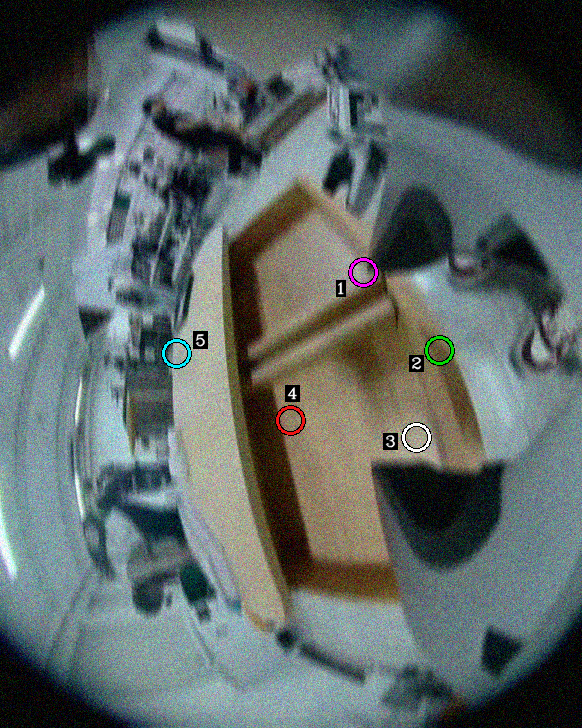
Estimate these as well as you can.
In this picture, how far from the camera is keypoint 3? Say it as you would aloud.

sixteen centimetres

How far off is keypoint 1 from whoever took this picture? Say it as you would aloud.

twenty-two centimetres

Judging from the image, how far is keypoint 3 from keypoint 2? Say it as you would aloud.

eleven centimetres

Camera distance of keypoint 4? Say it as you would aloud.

twenty-six centimetres

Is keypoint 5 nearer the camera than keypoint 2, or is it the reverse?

keypoint 2

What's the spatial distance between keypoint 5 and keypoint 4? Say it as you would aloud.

forty-eight centimetres

